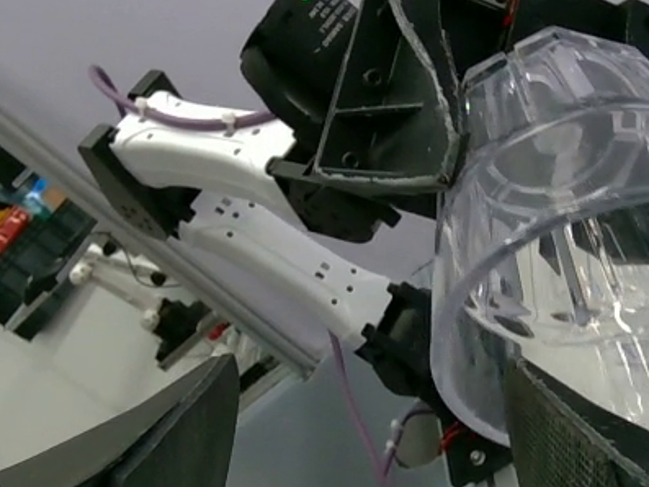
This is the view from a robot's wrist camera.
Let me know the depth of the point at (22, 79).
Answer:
Somewhere near 79.9 centimeters.
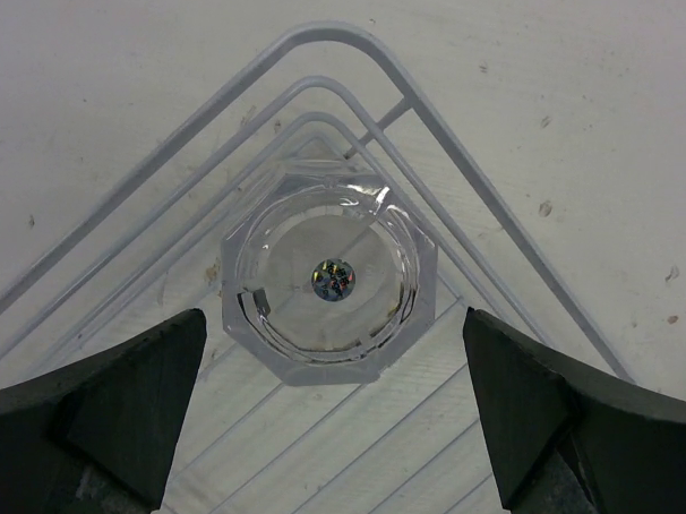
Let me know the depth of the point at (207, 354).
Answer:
Somewhere near 24.1 centimeters.
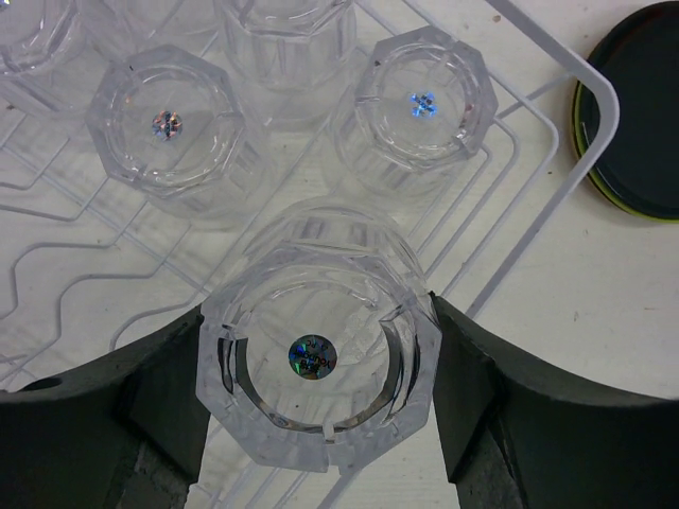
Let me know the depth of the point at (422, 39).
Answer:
Somewhere near 18.3 centimeters.
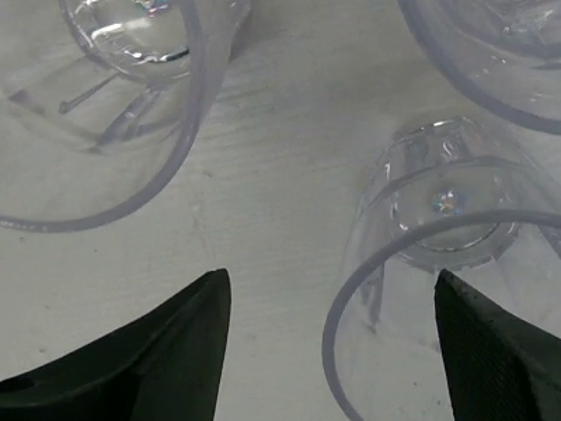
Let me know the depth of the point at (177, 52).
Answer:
Somewhere near 19.7 centimeters.
